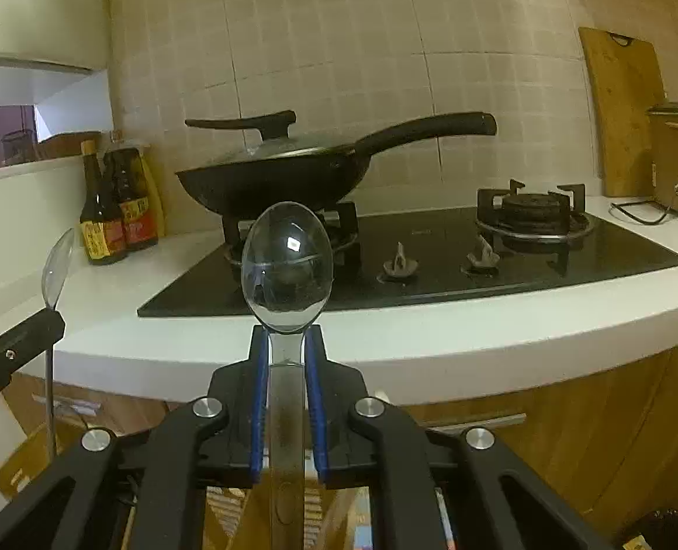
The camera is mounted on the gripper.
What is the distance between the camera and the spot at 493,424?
30.4 cm
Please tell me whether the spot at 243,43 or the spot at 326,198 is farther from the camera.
The spot at 243,43
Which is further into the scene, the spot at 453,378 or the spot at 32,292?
The spot at 32,292
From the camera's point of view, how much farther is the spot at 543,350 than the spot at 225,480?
20.0 cm
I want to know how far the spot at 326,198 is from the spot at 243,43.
53.5 cm
